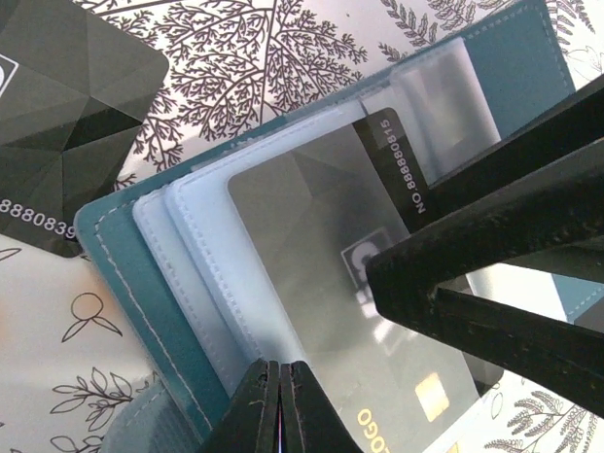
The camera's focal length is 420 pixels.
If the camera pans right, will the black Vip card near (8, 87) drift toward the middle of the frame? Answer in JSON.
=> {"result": "no"}
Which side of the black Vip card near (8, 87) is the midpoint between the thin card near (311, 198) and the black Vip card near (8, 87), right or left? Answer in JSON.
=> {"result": "right"}
